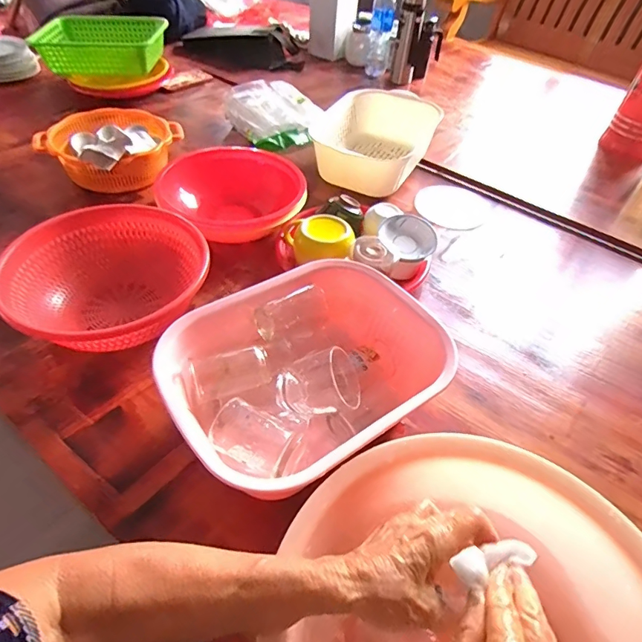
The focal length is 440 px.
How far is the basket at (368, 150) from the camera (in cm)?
96.0
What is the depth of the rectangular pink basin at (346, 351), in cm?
52.4
